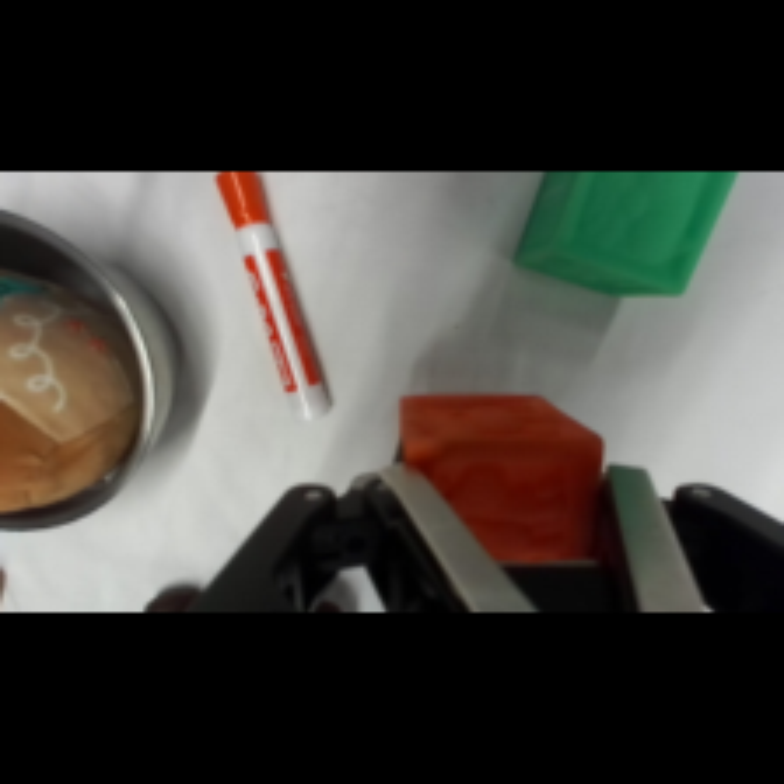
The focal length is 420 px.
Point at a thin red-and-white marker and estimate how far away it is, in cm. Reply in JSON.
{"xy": [274, 288], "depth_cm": 19.7}
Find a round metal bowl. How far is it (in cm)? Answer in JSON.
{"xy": [148, 351], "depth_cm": 17.3}
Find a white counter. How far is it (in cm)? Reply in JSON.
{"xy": [404, 281], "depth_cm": 21.1}
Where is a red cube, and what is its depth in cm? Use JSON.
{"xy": [505, 470], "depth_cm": 11.8}
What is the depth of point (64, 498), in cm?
18.6
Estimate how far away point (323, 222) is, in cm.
20.4
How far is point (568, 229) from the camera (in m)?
0.156
